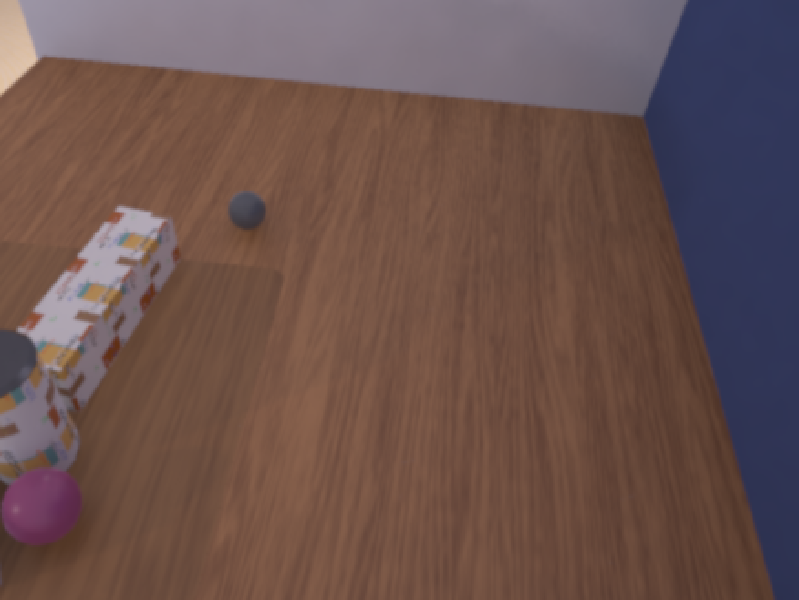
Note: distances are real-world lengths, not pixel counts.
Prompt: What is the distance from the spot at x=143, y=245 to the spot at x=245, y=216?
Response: 12.5 cm

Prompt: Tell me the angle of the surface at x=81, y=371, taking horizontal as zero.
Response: 90 deg

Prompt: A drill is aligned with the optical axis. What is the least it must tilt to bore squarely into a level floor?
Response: 44 deg

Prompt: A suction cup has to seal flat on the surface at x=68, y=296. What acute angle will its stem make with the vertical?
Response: 0 deg

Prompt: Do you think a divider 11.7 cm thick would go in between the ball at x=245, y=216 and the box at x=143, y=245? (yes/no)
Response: No

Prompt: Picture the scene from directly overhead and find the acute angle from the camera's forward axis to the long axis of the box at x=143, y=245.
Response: 7 deg

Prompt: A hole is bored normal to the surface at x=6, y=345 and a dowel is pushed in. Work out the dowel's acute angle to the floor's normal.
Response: 0 deg

